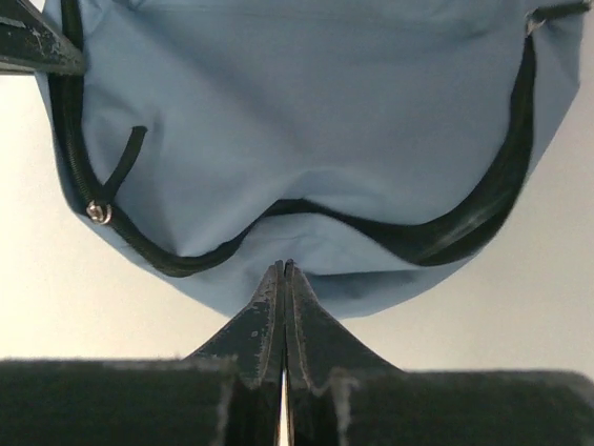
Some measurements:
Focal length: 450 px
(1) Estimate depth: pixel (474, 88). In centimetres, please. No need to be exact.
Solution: 27
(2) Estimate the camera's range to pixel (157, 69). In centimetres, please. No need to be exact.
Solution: 27
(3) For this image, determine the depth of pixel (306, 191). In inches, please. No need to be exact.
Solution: 11
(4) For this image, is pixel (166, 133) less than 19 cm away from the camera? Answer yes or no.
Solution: No
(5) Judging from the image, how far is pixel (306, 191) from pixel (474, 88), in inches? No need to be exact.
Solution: 5
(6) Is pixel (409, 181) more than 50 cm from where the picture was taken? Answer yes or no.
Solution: No
